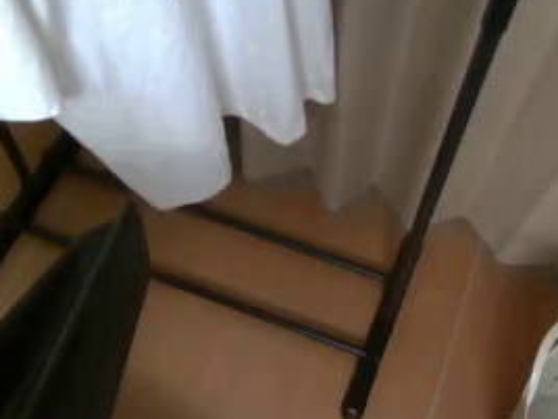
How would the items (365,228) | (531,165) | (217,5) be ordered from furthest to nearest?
(365,228) → (531,165) → (217,5)

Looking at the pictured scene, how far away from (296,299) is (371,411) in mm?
262

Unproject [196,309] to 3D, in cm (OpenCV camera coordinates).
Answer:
(-15.3, 19.3, 131.9)

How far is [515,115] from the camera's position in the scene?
110.3 centimetres

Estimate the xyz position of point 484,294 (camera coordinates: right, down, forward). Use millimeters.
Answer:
(415, 172, 1337)

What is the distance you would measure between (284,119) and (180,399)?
1.765 ft

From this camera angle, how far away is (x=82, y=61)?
2.638ft

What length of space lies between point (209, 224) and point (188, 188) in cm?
33.5

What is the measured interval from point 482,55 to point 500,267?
789 mm

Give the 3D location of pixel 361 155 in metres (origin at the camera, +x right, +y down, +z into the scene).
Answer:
(0.157, -0.099, 1.279)

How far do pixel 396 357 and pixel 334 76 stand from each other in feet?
1.783

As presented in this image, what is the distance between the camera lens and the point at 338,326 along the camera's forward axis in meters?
1.298

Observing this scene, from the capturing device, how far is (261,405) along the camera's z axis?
1217 millimetres

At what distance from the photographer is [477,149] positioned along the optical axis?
46.35 inches

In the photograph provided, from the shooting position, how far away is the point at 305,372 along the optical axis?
125.1cm

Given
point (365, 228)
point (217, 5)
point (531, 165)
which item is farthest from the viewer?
point (365, 228)

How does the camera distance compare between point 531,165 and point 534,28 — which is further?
point 531,165

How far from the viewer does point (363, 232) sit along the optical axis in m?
1.408

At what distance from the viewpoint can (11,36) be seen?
66.8 cm

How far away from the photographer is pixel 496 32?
2.106 feet

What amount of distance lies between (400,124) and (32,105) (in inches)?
26.94

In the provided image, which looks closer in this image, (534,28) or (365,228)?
(534,28)
